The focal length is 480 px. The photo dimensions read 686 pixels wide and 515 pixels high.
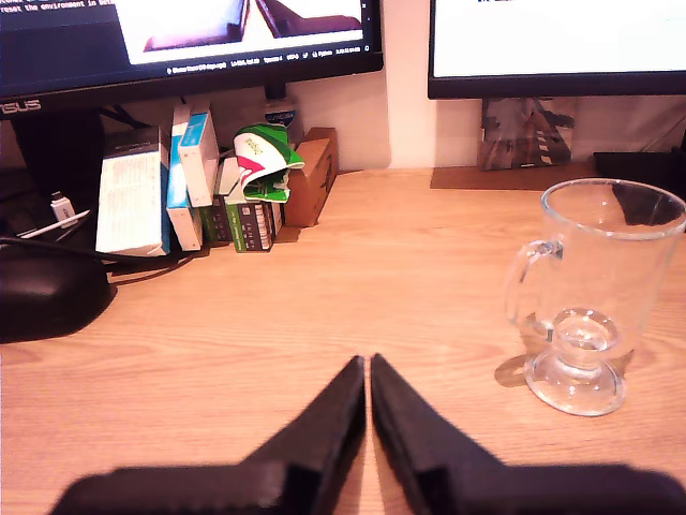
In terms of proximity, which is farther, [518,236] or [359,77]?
[359,77]

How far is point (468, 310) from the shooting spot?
0.349 metres

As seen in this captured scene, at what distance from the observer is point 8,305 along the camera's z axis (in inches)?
13.40

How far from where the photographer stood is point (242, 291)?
1.275ft

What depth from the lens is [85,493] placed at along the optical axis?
0.055 metres

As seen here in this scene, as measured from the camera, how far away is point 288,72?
18.19 inches

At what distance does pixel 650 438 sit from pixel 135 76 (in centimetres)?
46.4

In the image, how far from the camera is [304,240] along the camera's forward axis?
1.485 feet

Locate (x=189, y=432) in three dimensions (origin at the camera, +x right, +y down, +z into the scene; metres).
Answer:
(-0.093, 0.093, 0.273)

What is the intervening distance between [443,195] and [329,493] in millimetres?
463

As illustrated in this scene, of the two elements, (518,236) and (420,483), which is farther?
(518,236)

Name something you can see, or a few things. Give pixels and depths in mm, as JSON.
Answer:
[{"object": "cup", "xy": [587, 295], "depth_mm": 230}]

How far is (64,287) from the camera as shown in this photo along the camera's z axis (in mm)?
354

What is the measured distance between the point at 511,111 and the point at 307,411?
51.7 cm

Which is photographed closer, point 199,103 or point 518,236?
point 518,236

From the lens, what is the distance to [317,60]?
0.465 m

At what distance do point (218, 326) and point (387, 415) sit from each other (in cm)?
27.6

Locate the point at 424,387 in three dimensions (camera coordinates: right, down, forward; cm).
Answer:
(4.2, 7.2, 28.9)
